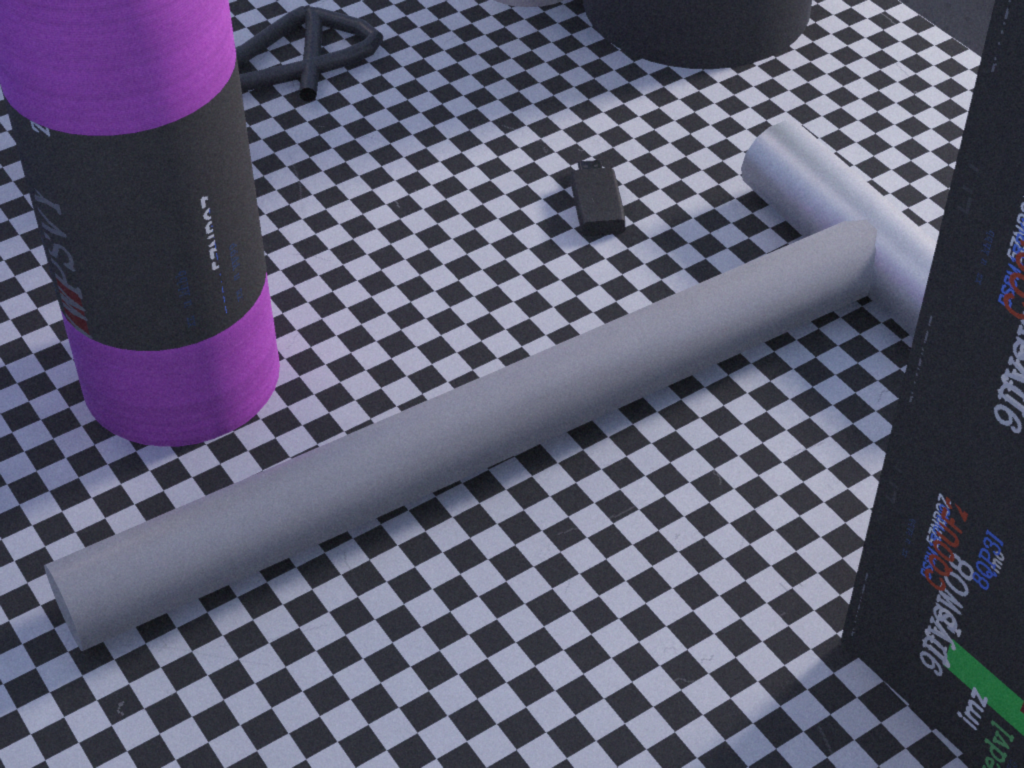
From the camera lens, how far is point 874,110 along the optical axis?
612 millimetres

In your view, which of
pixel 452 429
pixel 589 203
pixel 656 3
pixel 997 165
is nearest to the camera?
pixel 997 165

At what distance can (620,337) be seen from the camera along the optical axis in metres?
0.496

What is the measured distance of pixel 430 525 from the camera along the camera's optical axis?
48.0 cm

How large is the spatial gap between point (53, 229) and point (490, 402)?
0.127 meters

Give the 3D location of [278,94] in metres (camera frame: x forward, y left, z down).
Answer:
(0.619, 0.085, -0.105)

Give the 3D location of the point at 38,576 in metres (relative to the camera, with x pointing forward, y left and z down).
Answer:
(0.468, 0.130, 0.053)

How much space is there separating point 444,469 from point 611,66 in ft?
0.717

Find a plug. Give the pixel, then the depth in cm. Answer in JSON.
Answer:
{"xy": [597, 199], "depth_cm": 56.8}

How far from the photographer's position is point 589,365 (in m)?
0.490

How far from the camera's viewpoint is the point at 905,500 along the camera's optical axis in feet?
1.311

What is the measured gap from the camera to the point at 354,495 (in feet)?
1.516

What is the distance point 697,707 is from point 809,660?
1.33 inches

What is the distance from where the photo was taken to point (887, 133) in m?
0.603

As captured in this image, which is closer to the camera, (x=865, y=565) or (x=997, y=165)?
(x=997, y=165)

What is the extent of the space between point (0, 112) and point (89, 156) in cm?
20.9

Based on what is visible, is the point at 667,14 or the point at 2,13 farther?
the point at 667,14

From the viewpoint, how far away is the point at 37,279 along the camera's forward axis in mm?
550
